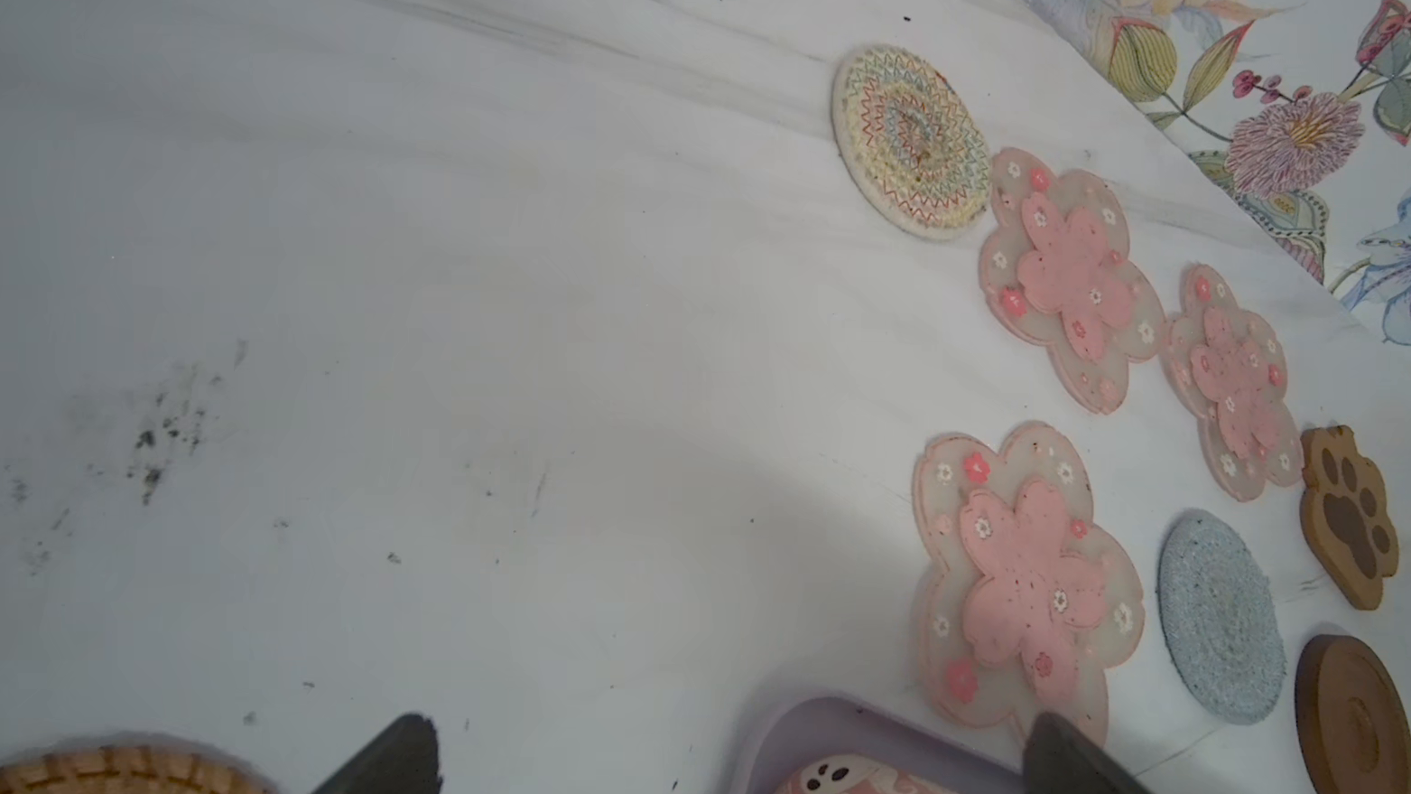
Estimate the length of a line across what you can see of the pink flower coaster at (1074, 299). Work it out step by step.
Physical size ≈ 14.6 cm
Opposite edges: (991, 189), (1153, 356)
Size in pixels = √((1153 - 991)² + (356 - 189)²) = 233 px
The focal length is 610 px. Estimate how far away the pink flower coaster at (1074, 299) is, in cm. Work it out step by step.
Depth = focal length · physical size / size in pixels = 610 · 14.6 / 233 = 38.2 cm
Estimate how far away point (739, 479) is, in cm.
24.3
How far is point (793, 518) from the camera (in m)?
0.249
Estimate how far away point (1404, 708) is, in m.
0.399
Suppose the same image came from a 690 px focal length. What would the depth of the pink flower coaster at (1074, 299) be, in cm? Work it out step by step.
Depth = focal length · physical size / size in pixels = 690 · 14.6 / 233 = 43.2 cm
